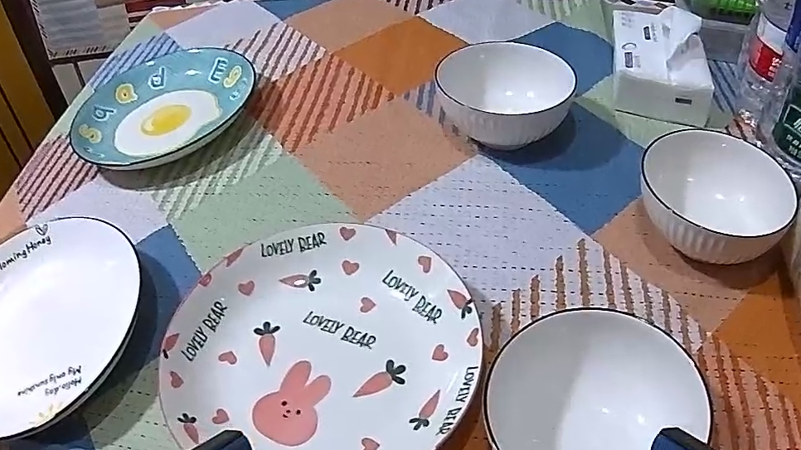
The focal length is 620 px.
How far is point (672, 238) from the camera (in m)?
0.405
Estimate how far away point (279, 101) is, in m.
0.574
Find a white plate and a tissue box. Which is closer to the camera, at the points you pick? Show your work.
White plate: at (334, 344), depth ~ 38.9 cm
Tissue box: at (662, 79), depth ~ 51.3 cm
Comparison: 38.9 < 51.3
Answer: white plate
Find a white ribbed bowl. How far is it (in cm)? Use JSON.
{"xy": [721, 202], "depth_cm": 44.6}
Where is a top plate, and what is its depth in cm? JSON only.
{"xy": [155, 112], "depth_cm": 56.4}
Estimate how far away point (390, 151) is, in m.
0.521
